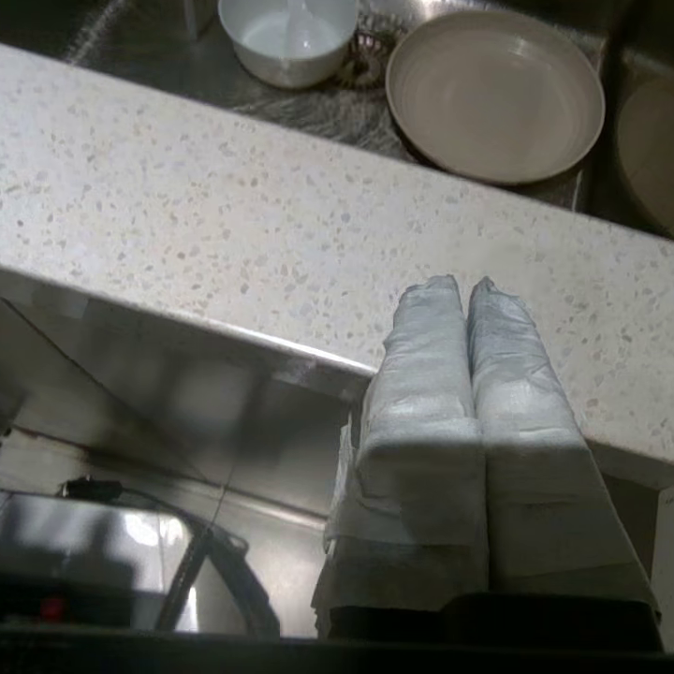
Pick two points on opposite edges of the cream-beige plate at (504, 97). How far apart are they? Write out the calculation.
Actual size ≈ 19.5 cm
Endpoints: (388, 97), (603, 97)
Apparent size = 603 - 388 = 215 px
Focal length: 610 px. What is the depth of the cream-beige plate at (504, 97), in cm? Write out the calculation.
Depth = focal length * actual size / apparent size = 610 * 19.5 / 215 = 55.3 cm
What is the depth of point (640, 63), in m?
0.517
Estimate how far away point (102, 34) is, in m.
0.541
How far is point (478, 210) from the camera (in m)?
0.265
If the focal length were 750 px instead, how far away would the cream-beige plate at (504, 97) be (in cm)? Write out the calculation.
Depth = focal length * actual size / apparent size = 750 * 19.5 / 215 = 68.0 cm
